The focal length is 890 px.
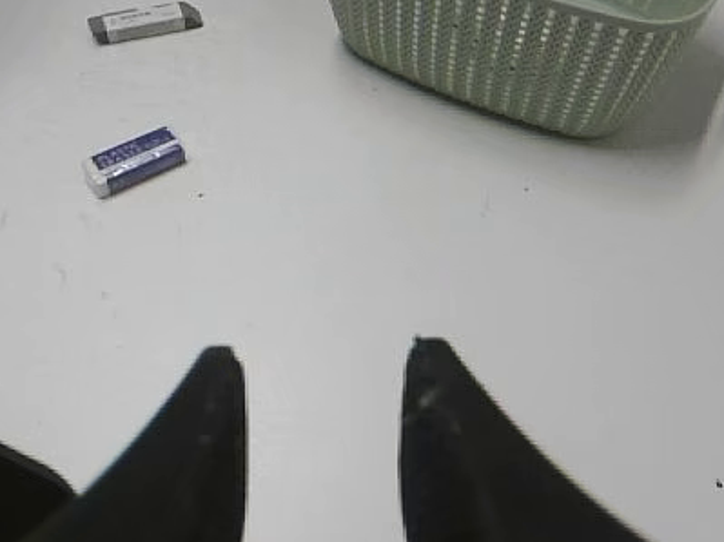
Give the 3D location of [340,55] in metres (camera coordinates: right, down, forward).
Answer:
(-0.013, -0.124, 0.507)

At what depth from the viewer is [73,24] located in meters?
0.512

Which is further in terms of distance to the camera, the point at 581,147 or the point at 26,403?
the point at 581,147

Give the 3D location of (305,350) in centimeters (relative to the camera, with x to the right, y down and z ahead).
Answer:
(-2.5, 3.5, 39.2)

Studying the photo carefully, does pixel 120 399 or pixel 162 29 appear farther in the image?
pixel 162 29

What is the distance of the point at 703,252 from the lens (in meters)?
0.436

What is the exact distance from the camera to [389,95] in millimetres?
490

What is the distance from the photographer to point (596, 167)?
466 mm

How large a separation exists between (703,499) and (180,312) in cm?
23.0

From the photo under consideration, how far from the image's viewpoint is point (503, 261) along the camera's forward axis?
42.6 centimetres

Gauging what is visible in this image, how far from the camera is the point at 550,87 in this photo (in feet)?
1.457

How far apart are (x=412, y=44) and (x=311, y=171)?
0.086 metres

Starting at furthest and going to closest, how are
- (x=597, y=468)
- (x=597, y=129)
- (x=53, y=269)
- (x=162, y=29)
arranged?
1. (x=162, y=29)
2. (x=597, y=129)
3. (x=53, y=269)
4. (x=597, y=468)

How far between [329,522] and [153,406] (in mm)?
88

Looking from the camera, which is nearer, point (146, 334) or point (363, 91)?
point (146, 334)

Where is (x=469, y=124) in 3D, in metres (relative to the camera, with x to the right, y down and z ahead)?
(0.058, -0.080, 0.480)

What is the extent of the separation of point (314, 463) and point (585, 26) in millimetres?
227

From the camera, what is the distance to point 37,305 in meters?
0.399

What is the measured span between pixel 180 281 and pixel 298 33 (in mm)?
186

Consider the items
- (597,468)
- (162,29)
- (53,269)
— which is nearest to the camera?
(597,468)

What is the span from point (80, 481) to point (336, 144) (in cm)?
21.1

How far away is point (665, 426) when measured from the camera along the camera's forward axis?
0.379m

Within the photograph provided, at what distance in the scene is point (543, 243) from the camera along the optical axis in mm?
434
